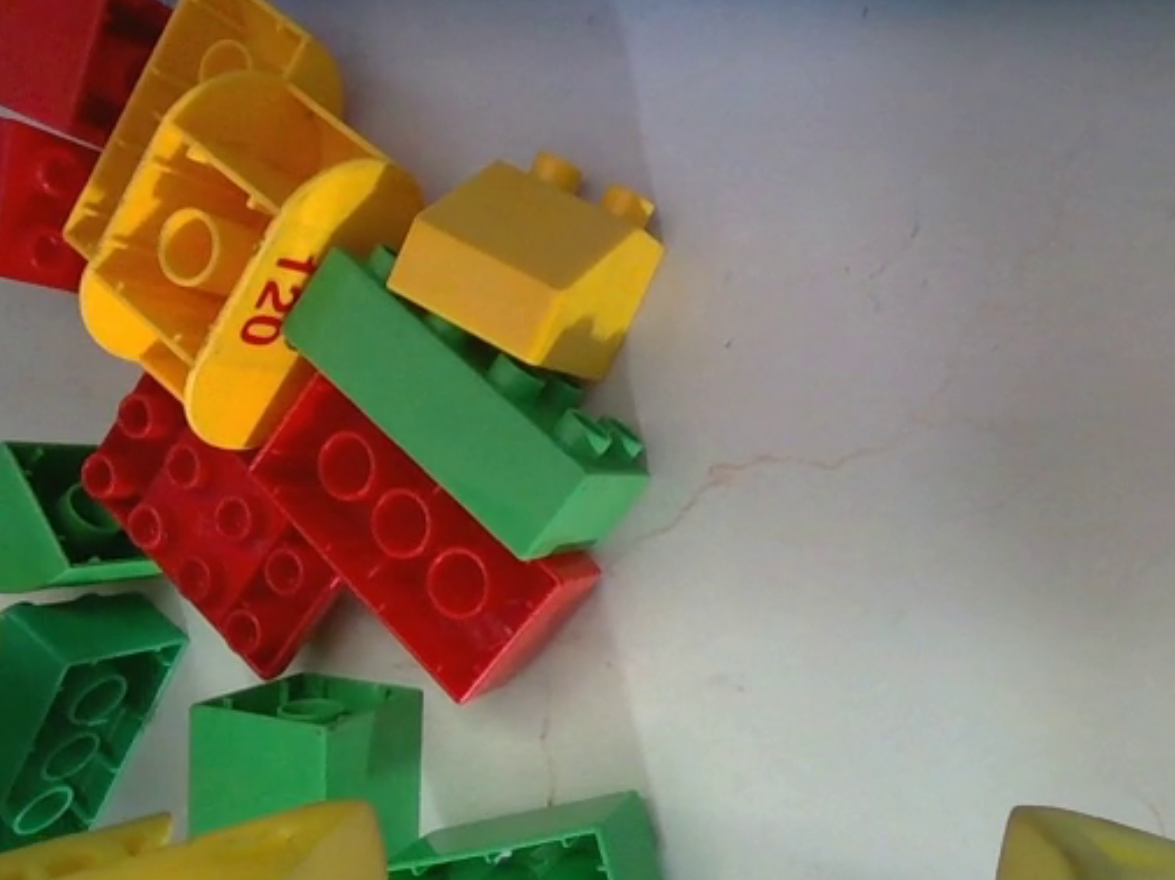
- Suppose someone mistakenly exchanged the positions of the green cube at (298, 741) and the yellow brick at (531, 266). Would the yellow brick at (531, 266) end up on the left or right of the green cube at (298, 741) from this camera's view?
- Left.
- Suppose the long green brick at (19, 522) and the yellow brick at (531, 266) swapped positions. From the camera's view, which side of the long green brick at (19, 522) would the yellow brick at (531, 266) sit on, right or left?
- Left.
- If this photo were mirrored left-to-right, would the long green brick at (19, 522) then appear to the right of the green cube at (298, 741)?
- Yes.
